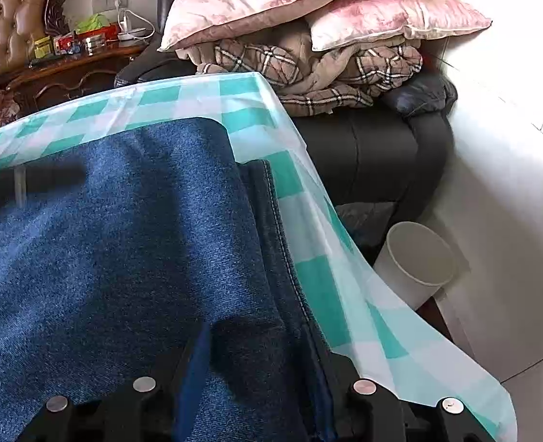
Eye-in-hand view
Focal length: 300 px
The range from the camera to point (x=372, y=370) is 13.3 centimeters.
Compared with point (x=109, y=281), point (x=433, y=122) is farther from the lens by 57.9 centimeters.
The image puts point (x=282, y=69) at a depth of 61.1 centimeters.
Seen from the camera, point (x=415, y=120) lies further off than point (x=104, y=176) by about 52.7 centimeters.
